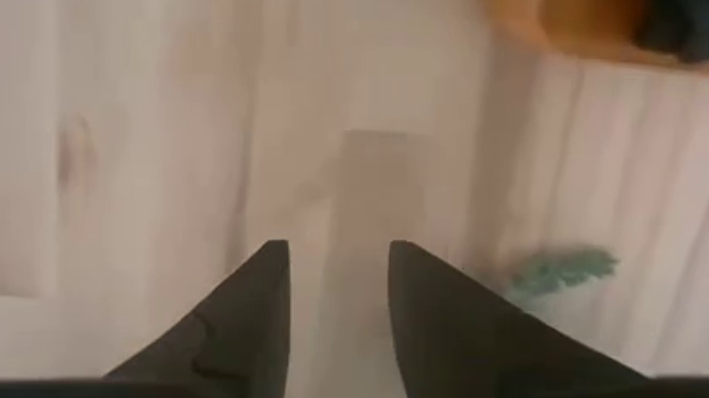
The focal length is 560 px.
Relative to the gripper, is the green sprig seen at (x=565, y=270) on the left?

no

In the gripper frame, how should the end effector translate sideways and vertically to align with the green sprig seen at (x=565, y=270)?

right by 5.6 in, down by 4.3 in

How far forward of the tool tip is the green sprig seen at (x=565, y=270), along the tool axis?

7.0 in

